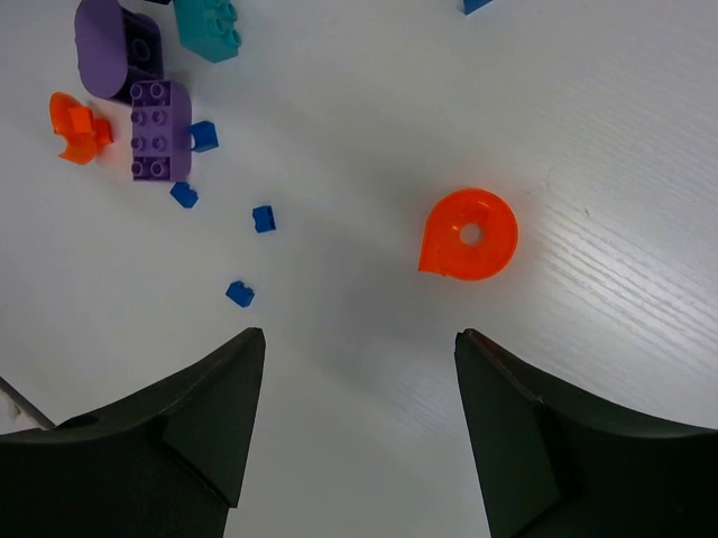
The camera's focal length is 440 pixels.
Operator: Which side edge of the image is the purple brick near <160, 117> close to, left or right?
Robot: left
Operator: Which side of the purple brick near <160, 117> would you tap to send it toward the middle of the picture, left or right?
Robot: left
